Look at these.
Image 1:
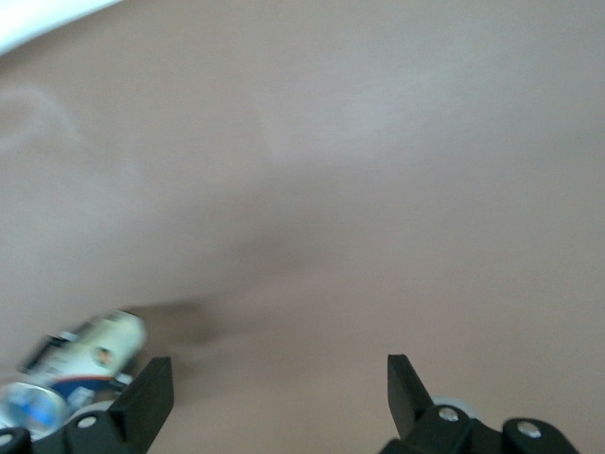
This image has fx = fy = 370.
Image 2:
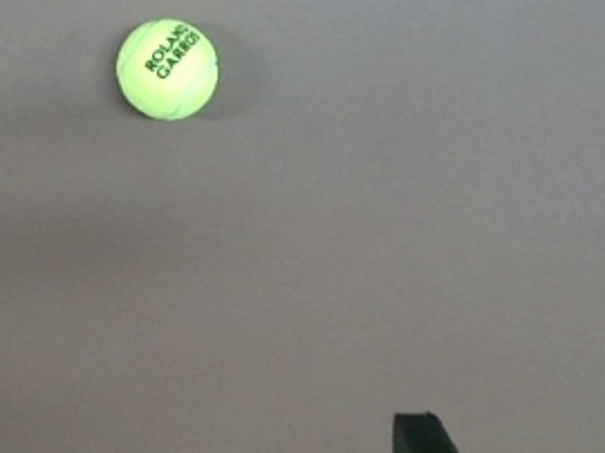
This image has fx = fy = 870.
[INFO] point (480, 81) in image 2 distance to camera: 639 millimetres
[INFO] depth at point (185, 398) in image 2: 685 millimetres
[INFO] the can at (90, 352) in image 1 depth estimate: 493 millimetres
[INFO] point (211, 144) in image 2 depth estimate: 632 millimetres
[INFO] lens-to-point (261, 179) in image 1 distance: 563 millimetres
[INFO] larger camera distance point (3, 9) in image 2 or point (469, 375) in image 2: point (469, 375) in image 2
